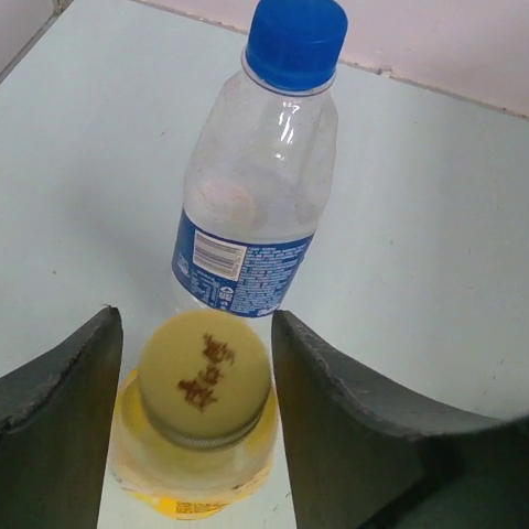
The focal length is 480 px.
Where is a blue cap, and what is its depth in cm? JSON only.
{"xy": [297, 38], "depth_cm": 14.2}
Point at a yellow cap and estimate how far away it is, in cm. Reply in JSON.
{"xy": [206, 378], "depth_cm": 13.9}
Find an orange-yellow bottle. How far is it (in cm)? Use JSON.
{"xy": [193, 477], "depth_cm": 13.8}
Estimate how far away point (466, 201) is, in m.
0.422
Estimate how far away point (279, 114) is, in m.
0.160
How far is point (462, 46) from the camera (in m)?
0.473
